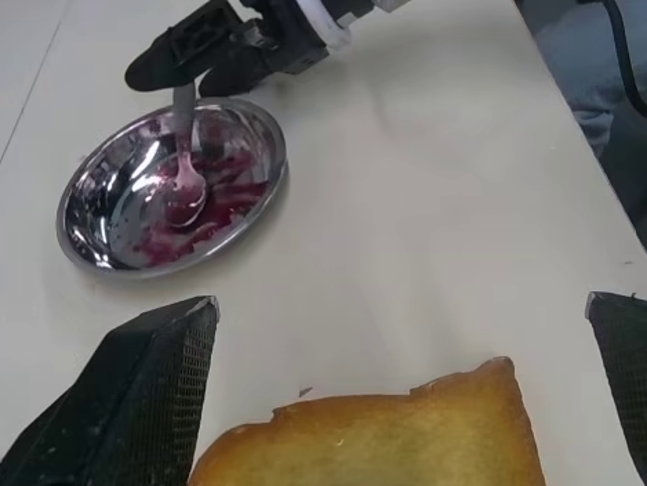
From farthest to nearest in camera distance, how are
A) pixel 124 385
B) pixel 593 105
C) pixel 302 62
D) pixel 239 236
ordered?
pixel 593 105 > pixel 302 62 > pixel 239 236 > pixel 124 385

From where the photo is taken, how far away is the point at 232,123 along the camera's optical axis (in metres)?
0.346

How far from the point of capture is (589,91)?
755 millimetres

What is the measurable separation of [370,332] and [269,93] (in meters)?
0.205

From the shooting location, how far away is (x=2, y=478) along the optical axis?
0.059 m

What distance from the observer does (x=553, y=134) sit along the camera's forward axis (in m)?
0.298

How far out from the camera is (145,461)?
0.069 m

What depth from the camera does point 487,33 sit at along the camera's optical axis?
36.7 cm

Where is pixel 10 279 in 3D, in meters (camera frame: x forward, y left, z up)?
(0.348, 0.192, -0.023)

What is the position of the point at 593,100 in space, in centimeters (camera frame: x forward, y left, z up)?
(76.1, -38.5, 20.4)

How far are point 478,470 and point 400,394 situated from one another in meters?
0.052

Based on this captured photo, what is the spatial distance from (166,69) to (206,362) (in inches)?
10.00

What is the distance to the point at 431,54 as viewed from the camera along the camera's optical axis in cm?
36.8

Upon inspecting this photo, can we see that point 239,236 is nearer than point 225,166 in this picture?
Yes

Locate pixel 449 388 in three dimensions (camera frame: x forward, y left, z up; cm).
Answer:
(21.0, -4.9, -5.7)

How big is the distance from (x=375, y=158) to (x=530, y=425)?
0.582 ft

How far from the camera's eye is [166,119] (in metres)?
0.355

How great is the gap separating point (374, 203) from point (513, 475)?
0.528 ft

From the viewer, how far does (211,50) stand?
0.306 metres

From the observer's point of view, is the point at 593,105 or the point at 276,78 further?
the point at 593,105

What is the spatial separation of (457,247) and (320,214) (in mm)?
80

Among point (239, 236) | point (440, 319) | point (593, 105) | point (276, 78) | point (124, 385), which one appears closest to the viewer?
point (124, 385)

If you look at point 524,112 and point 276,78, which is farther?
point 276,78
